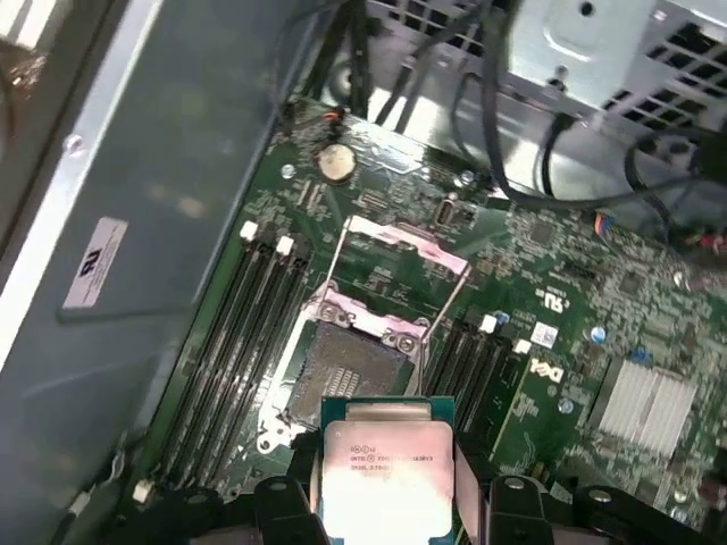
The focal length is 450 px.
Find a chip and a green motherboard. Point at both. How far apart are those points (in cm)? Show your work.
Chip: at (347, 363), depth ≈ 25.0 cm
Green motherboard: at (559, 329), depth ≈ 25.6 cm
Difference across the image ≈ 12.2 cm
Depth difference = 25.6 - 25.0 = 0.6 cm
Distance = sqrt(difference across the image^2 + depth difference^2) = sqrt(12.2^2 + 0.6^2) = 12.2 cm
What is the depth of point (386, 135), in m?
0.257
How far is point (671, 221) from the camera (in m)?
0.253
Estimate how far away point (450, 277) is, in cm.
25.6
